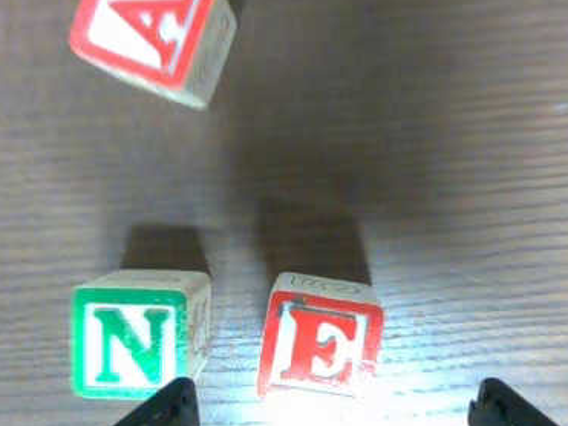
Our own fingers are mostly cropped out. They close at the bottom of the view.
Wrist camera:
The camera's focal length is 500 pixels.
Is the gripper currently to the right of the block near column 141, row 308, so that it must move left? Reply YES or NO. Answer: YES
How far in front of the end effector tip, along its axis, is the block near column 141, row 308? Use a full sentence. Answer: Projected onto the approach axis, the distance from the fingertips to the block near column 141, row 308 comes to 3 cm.
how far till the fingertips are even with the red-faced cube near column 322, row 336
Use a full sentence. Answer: Projected onto the approach axis, the distance from the fingertips to the red-faced cube near column 322, row 336 comes to 3 cm.
